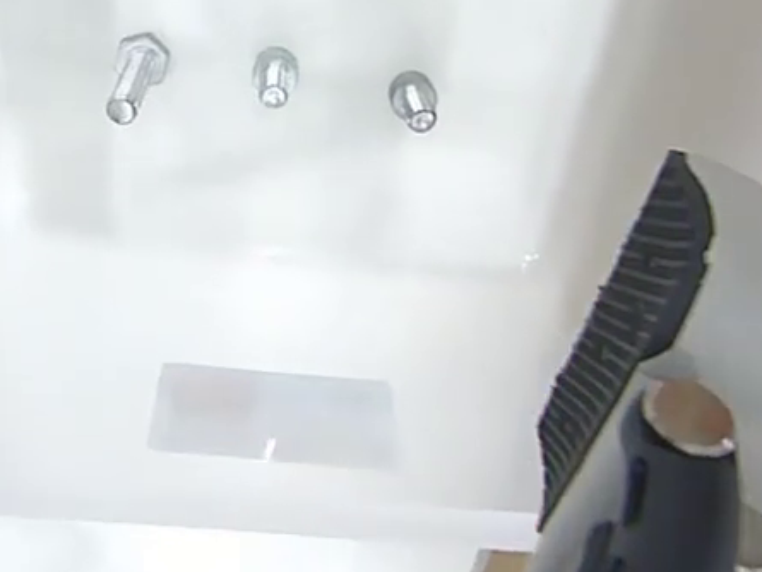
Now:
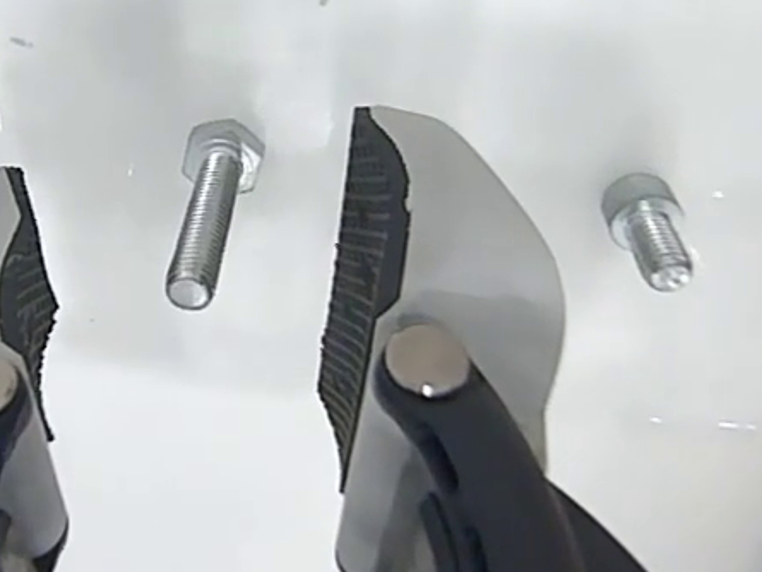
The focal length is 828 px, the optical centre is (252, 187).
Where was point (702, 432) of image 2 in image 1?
[480, 275]
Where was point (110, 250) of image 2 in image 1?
[59, 139]
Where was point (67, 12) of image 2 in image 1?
out of view
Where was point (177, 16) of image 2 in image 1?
out of view
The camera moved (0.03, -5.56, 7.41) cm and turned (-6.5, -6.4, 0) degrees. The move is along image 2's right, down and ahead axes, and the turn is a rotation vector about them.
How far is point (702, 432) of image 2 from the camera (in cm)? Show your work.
Match in image 1: (480, 275)
Lens distortion: too large to triangulate
Depth by eye ≈ 17.9 cm
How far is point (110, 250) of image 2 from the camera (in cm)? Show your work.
Match in image 1: (59, 139)
Lens distortion: small
With the camera's turn undone = (59, 139) rotated by (6.5, 6.4, 0) degrees = (153, 46)
Disparity in y = 46 - 250 = -204 px
Pixels from centre = 46 - 187 = -141 px
Depth = (focal length * move down - pixels from centre * move ahead) / disparity = (828 * (-5.56) - (-141) * 7.41) / (-204) = (-4603.68 - (-1044.81)) / (-204) = -3558.87 / (-204) = 17.4 cm
